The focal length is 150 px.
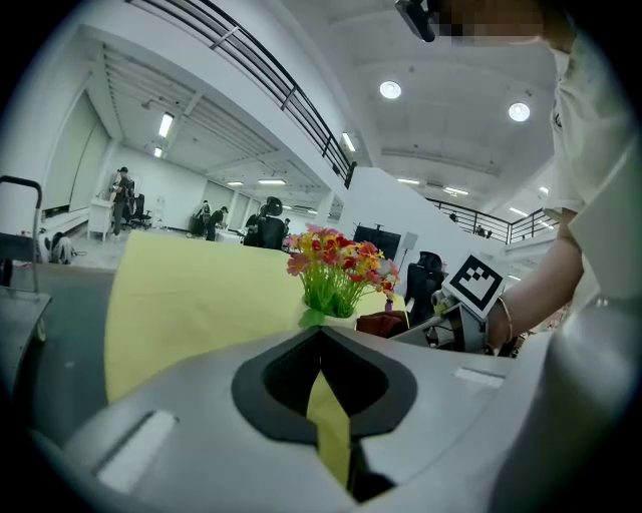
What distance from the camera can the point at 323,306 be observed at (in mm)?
197

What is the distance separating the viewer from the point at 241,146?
2847mm

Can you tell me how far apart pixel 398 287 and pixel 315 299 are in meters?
4.122

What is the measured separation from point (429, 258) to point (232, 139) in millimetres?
4185

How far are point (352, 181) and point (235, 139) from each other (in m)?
3.556

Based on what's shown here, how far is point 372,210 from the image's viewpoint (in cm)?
421.3

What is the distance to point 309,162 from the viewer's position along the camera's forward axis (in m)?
2.836

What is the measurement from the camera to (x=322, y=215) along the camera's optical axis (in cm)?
406.0

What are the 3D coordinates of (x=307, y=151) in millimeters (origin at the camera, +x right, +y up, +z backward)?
(-255, 2033, -2663)

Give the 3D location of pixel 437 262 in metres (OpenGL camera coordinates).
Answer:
(1.211, -0.081, -1.337)

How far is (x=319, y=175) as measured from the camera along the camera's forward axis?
3248mm

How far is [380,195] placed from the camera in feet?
13.693

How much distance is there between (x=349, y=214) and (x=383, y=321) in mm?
4578

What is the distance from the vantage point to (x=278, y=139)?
6.996 feet
